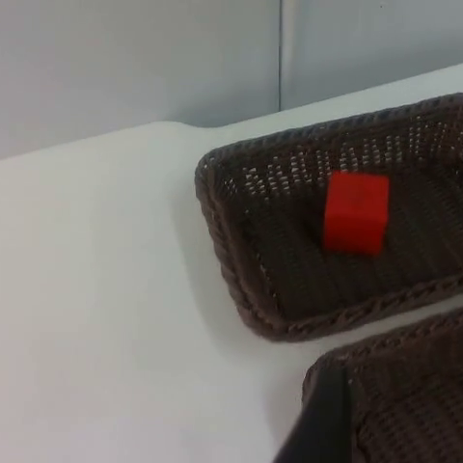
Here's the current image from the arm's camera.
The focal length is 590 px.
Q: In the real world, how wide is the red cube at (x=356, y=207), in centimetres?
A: 5.0cm
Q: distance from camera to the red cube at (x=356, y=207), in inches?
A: 18.7in
